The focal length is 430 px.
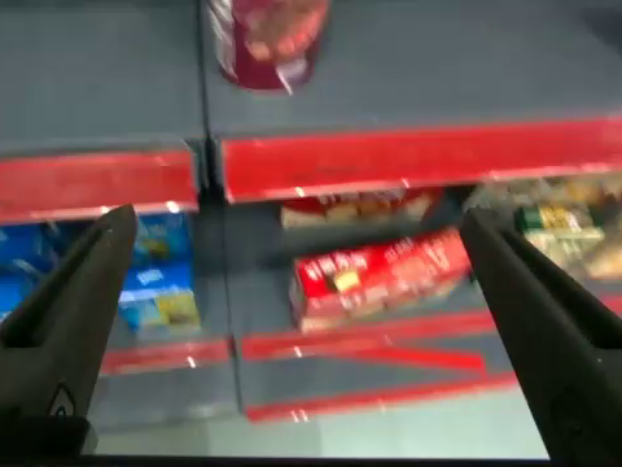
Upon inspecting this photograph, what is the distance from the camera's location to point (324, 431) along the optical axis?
99.5 cm

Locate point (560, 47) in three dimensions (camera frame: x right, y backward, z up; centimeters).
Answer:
(21.9, -39.0, 16.5)

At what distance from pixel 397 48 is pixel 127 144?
243mm

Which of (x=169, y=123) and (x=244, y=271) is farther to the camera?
(x=244, y=271)

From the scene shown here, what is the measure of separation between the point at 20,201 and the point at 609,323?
1.045 feet

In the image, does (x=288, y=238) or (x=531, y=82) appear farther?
(x=288, y=238)

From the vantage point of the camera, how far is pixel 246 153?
30.7cm

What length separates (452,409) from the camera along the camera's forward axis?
105.9 cm

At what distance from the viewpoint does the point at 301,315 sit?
60.4 cm

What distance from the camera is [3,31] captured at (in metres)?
0.305

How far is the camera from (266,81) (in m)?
0.318

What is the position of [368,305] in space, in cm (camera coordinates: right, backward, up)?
(8.0, -62.3, -10.4)

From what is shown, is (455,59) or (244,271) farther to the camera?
(244,271)

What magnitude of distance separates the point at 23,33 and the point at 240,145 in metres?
0.199

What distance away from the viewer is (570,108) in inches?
13.71

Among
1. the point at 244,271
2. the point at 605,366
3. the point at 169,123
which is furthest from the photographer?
the point at 244,271

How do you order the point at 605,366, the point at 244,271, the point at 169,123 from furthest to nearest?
the point at 244,271, the point at 169,123, the point at 605,366

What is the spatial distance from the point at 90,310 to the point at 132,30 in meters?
0.320

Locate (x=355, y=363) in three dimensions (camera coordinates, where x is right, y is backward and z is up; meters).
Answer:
(0.094, -0.945, -0.288)

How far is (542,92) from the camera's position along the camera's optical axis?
0.356 m

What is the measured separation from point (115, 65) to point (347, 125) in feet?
0.603

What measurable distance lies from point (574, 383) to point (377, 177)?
0.256 m

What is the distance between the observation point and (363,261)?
0.594 meters
